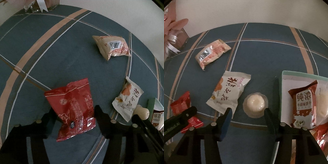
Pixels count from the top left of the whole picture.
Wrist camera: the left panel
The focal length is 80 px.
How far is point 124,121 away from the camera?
0.139 meters

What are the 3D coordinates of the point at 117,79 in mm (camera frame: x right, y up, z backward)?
(80, 6, -161)

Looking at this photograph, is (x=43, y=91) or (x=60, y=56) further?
(x=60, y=56)

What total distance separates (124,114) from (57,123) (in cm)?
13.4

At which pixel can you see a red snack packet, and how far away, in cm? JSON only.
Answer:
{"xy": [74, 107], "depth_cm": 8.9}

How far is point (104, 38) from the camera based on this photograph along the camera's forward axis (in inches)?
5.66

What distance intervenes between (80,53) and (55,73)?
6.9cm

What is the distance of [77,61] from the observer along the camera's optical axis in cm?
15.2

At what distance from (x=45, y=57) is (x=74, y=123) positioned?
0.132 metres

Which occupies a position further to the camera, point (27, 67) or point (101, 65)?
point (101, 65)

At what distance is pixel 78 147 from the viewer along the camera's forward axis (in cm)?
10.7

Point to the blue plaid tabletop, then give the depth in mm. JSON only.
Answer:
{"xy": [63, 56], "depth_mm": 148}

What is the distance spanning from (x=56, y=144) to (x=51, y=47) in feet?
0.653

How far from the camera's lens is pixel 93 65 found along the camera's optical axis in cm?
15.7

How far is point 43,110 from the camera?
114 mm

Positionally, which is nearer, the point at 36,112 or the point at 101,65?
the point at 36,112

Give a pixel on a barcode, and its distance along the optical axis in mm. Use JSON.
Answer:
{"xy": [112, 46], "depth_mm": 140}

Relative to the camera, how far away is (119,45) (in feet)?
0.491

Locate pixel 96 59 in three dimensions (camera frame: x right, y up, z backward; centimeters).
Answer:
(3.2, 5.0, -16.3)

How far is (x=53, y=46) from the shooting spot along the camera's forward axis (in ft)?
0.497
